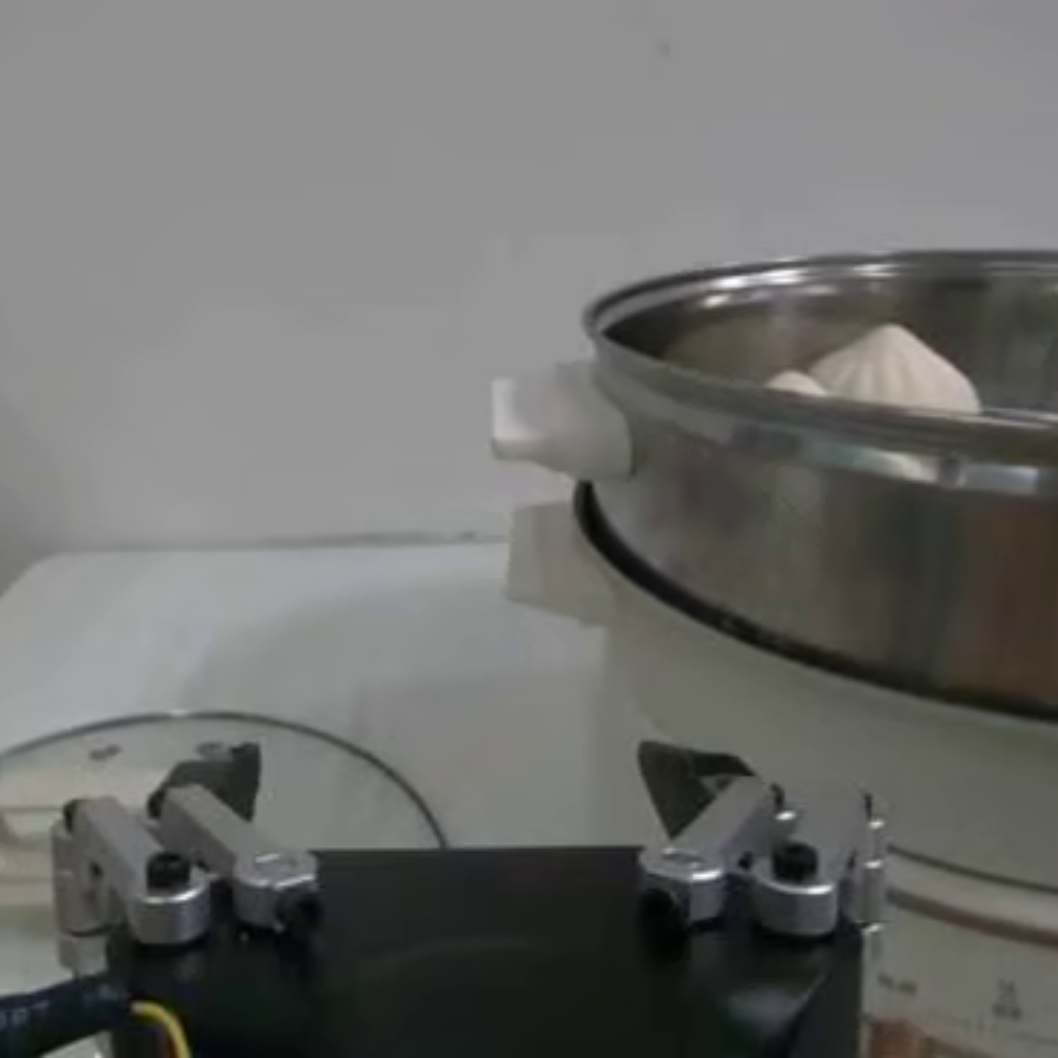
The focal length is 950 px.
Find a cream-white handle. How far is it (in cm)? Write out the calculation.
Position in the image: (556, 424)
Opposite edges: (493, 421), (625, 421)
Size in pixels = 625 - 493 = 132 px
Real size ≈ 4.6 cm
Depth = focal length * real size / size in pixels = 950 * 4.6 / 132 = 33.1 cm
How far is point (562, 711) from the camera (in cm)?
50.3
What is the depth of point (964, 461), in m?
0.215
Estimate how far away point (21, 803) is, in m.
0.374
